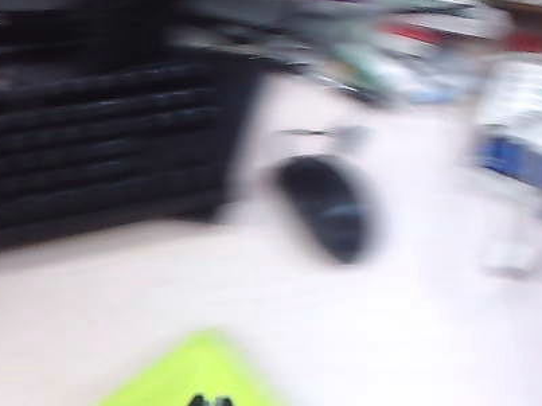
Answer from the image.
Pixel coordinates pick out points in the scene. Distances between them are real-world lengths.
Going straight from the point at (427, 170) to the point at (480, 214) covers 0.060m.
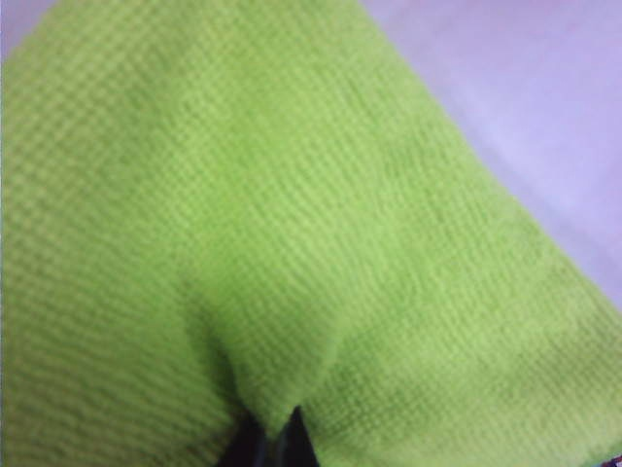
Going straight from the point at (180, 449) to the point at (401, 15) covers 0.104m.
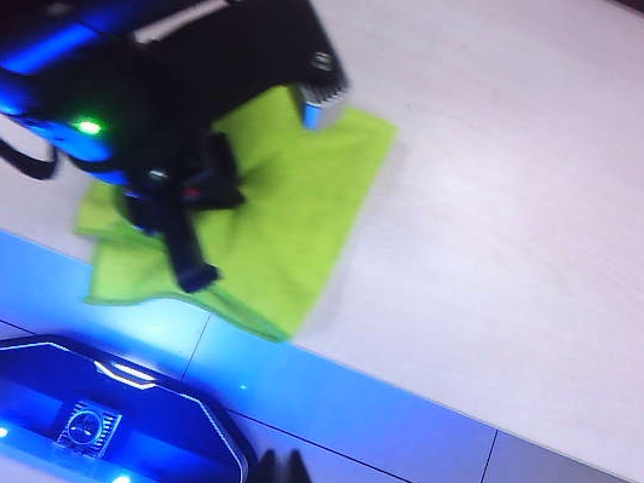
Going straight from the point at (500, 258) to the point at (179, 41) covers 0.243m.
